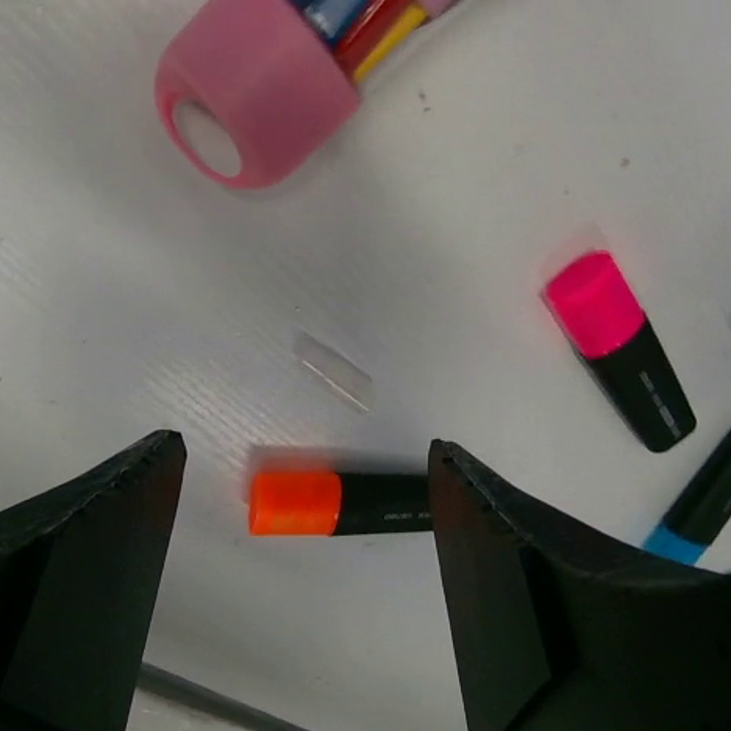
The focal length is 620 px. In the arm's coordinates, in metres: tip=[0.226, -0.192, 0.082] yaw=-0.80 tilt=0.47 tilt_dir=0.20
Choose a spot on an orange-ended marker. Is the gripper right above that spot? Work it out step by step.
Orange-ended marker: at (292, 503)
Going straight down, the gripper lands at: (254, 335)
Gap right in the picture ≈ 0.009 m
Gap up in the picture ≈ -0.063 m
Picture right, in the arm's axes = (cos(yaw), sin(yaw)) = (cos(-0.80), sin(-0.80)) = (0.697, -0.717)
Picture up, in the arm's axes = (-sin(yaw), cos(yaw)) = (0.717, 0.697)
Move = gap right * picture right + gap up * picture up = 0.009 * (0.697, -0.717) + (-0.063) * (0.717, 0.697) = (-0.039, -0.050) m
Target = tip + move = (0.226, -0.192) + (-0.039, -0.050) = (0.187, -0.242) m
Length of the move = sqrt((-0.039)^2 + (-0.050)^2) = 0.063 m
Lined up (within 0.02 m)? 0.063 >= 0.02, so no
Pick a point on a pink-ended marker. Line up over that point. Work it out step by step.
Pink-ended marker: at (592, 300)
Going straight down, the gripper lands at: (254, 335)
Gap right in the picture ≈ 0.116 m
Gap up in the picture ≈ 0.010 m
Picture right, in the arm's axes = (cos(yaw), sin(yaw)) = (cos(-0.80), sin(-0.80)) = (0.697, -0.717)
Picture up, in the arm's axes = (-sin(yaw), cos(yaw)) = (0.717, 0.697)
Move = gap right * picture right + gap up * picture up = 0.116 * (0.697, -0.717) + 0.010 * (0.717, 0.697) = (0.088, -0.076) m
Target = tip + move = (0.226, -0.192) + (0.088, -0.076) = (0.314, -0.268) m
Length of the move = sqrt(0.088^2 + (-0.076)^2) = 0.116 m
Lined up already (within 0.02 m)? 0.116 >= 0.02, so no
